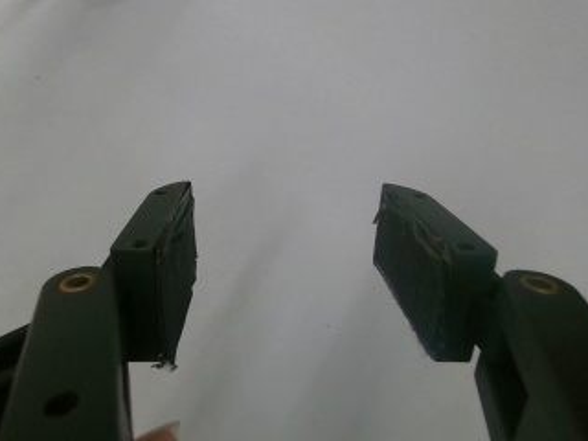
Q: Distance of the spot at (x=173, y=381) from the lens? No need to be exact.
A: I'd estimate 153 mm.
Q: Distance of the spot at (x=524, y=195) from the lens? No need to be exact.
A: I'd estimate 197 mm.
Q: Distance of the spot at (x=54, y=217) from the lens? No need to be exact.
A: I'd estimate 163 mm.
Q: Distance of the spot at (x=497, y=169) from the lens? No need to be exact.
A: I'd estimate 198 mm.
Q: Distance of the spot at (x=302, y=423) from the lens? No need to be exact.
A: I'd estimate 156 mm.
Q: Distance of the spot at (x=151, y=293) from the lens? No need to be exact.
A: I'd estimate 76 mm.
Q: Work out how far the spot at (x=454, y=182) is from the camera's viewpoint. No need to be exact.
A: Somewhere near 193 mm.
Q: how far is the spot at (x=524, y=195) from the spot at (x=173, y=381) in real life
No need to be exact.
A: I'd say 178 mm.
